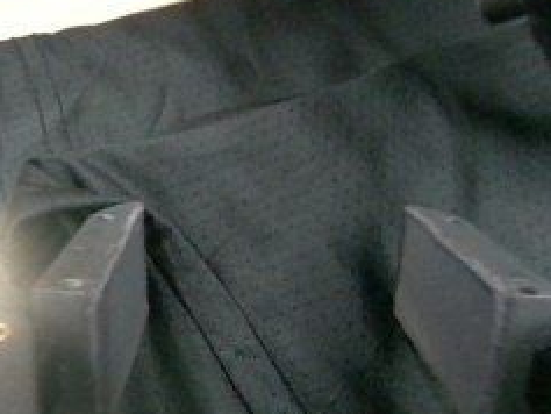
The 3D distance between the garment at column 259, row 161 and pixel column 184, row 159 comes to 18 millimetres.
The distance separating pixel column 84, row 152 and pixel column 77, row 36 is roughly 48 millimetres.
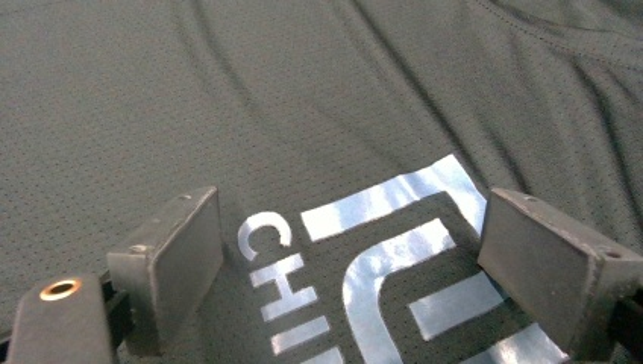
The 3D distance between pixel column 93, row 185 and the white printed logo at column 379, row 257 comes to 97 millimetres.
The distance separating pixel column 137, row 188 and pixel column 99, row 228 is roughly 16 millimetres.
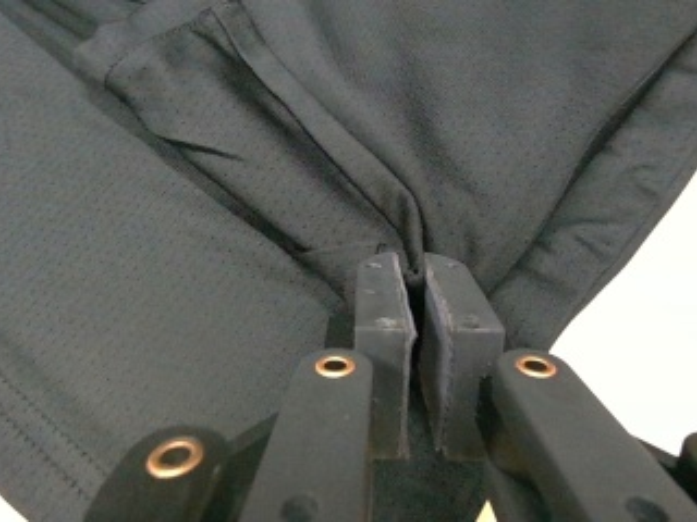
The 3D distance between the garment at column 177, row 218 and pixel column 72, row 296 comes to 40 millimetres.
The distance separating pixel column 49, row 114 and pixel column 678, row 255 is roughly 226 millimetres.
